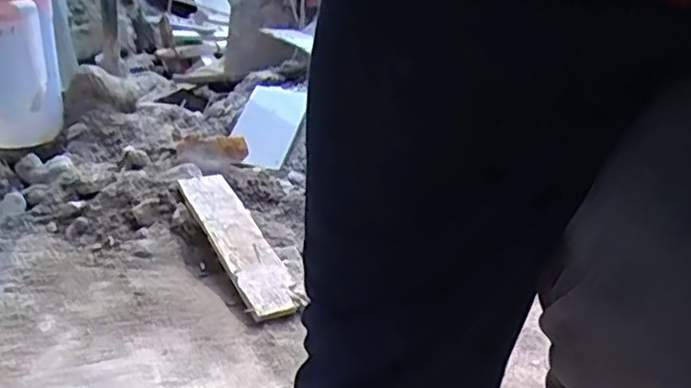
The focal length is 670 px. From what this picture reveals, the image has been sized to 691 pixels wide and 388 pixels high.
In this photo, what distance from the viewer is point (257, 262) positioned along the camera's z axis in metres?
0.856

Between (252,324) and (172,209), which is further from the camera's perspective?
(172,209)

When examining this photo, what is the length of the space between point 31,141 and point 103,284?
1.489 feet

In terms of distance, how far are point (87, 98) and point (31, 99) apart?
9.6 cm

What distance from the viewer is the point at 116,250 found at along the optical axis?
0.892 meters

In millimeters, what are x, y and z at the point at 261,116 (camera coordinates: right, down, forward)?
(-143, -132, 1131)

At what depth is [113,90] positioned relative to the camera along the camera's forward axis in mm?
1151

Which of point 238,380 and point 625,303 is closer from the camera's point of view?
point 625,303

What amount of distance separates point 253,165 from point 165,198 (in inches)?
6.76

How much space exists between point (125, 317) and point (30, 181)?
0.341 metres

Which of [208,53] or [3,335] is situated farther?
[208,53]

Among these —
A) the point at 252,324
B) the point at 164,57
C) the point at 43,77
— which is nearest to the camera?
the point at 252,324

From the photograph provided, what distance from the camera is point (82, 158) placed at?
1.048 m

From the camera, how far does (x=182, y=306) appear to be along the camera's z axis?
804 mm

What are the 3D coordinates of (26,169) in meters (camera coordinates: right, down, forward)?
(-0.485, -0.037, 1.018)

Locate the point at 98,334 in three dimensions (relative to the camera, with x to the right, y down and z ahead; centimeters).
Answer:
(-27.8, 15.8, 75.1)

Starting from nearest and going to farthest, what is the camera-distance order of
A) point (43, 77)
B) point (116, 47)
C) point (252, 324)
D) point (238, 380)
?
point (238, 380)
point (252, 324)
point (43, 77)
point (116, 47)

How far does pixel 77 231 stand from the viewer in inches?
36.15

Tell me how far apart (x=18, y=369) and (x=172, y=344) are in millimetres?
156

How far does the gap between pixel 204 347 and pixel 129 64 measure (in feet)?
2.965

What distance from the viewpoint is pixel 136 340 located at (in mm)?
744

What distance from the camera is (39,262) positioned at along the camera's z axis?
0.853 meters

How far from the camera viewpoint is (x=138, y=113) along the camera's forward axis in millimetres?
1160
